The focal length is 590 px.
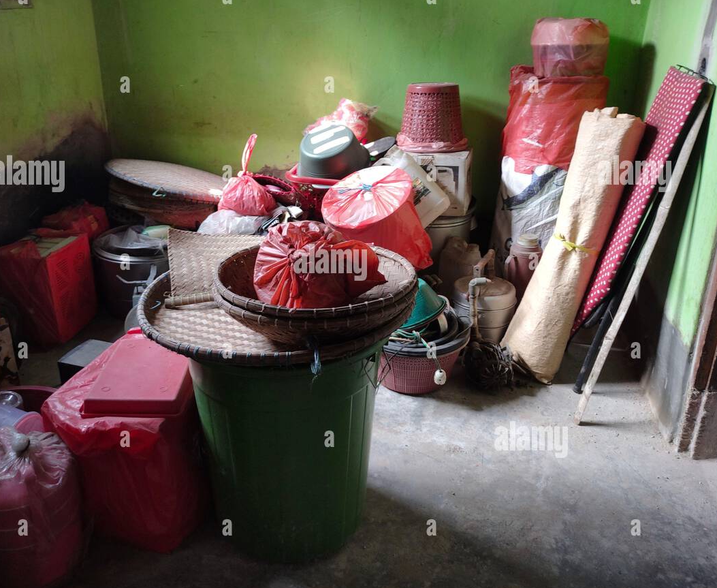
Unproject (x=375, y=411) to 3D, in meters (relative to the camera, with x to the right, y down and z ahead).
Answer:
(0.08, 0.54, 2.69)

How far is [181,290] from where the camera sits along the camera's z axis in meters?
1.82

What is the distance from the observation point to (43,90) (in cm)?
323

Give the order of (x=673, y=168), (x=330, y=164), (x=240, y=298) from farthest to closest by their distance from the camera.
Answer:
(x=330, y=164) > (x=673, y=168) > (x=240, y=298)

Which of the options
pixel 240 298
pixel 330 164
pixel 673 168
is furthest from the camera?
pixel 330 164

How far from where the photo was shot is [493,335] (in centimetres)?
308

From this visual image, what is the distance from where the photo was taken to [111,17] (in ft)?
12.0

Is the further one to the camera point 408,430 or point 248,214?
point 248,214

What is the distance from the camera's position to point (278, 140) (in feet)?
12.6

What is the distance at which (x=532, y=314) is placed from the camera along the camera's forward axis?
2.89 meters

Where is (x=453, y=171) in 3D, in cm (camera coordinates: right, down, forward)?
(53, -69, 333)

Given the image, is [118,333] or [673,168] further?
[118,333]

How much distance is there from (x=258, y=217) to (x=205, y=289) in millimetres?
1414

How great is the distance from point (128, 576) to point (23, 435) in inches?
21.7

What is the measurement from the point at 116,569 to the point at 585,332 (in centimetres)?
264

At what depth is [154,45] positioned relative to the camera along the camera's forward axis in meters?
3.69

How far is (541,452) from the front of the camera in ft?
7.98

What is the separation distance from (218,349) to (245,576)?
831mm

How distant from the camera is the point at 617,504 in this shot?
85.6 inches

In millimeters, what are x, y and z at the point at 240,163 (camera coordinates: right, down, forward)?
(-803, -884, 3933)

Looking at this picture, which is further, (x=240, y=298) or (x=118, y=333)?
(x=118, y=333)

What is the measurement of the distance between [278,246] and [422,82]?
249 centimetres

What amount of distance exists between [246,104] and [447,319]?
2.01 m
